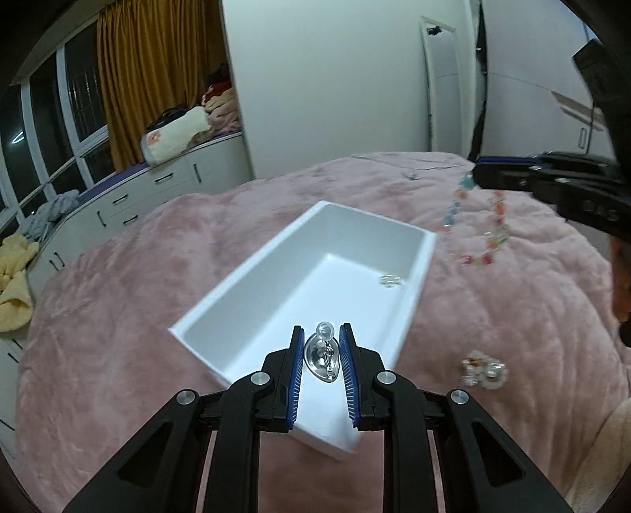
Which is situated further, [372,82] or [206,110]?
[206,110]

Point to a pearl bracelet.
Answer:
(483, 371)

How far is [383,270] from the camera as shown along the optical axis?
0.389 m

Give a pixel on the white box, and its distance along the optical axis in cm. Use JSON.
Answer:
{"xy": [276, 283], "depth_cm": 31.4}

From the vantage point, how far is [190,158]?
1.206 m

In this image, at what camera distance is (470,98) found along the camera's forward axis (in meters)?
1.236

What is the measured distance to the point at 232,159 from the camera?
1.320 m

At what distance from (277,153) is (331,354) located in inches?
47.89

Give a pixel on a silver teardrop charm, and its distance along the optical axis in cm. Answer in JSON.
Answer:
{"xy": [323, 357], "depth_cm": 11.0}

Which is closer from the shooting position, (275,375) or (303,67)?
(275,375)

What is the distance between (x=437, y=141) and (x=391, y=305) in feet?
5.259

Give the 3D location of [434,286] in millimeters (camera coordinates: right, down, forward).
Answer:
(185, 23, 353)

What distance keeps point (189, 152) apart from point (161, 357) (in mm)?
1378

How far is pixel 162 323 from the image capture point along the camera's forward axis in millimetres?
279

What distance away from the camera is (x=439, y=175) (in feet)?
2.021

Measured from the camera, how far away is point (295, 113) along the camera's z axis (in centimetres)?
101.5

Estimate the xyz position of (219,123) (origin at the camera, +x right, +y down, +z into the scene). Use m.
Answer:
(-0.594, -0.901, 1.177)

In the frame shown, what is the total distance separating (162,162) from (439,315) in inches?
61.08

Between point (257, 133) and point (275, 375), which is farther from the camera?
point (257, 133)

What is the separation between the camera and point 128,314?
295mm
